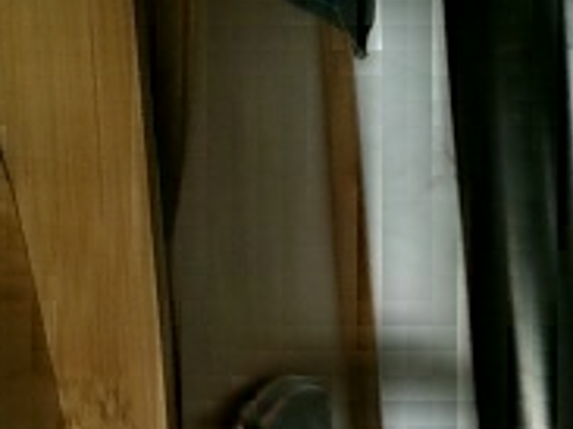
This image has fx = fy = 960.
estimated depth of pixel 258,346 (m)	0.177
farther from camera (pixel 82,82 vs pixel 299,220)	pixel 299,220
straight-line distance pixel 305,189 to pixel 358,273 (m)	0.040
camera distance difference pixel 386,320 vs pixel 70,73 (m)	0.115
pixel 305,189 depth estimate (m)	0.216
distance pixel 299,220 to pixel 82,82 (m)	0.082
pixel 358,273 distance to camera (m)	0.247
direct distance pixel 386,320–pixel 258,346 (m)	0.080
